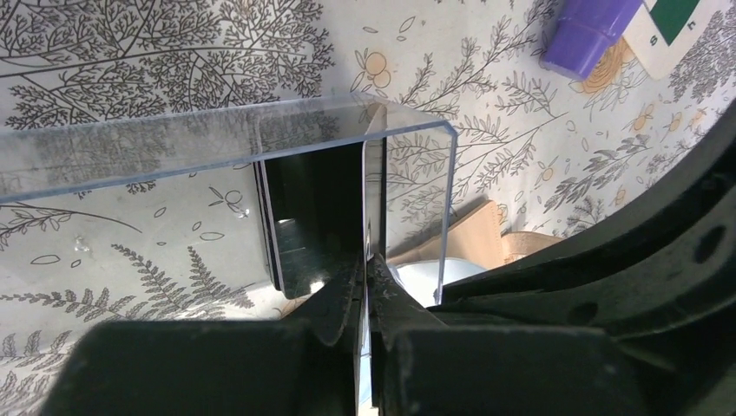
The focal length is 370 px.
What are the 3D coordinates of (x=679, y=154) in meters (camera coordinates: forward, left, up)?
(0.313, -0.263, 0.049)

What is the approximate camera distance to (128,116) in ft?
0.441

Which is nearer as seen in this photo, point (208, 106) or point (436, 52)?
point (208, 106)

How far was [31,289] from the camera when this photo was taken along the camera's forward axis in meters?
0.145

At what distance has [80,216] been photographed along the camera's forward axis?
5.56 inches

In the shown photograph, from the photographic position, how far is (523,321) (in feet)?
0.359

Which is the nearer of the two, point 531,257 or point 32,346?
point 531,257

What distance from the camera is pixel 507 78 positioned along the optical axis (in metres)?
0.201

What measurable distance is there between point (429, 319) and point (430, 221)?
0.144 meters

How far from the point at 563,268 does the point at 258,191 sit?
123 millimetres

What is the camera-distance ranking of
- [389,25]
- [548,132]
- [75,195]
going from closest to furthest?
1. [75,195]
2. [389,25]
3. [548,132]

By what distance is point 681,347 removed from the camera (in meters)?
0.069

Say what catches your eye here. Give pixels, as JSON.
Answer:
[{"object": "clear box", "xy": [208, 147]}]

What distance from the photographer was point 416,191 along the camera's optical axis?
207 mm

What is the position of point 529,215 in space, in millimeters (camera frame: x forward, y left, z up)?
(261, -112, -2)

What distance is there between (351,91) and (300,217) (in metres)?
0.061

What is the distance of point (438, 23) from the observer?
170mm

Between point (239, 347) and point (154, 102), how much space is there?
13.4cm
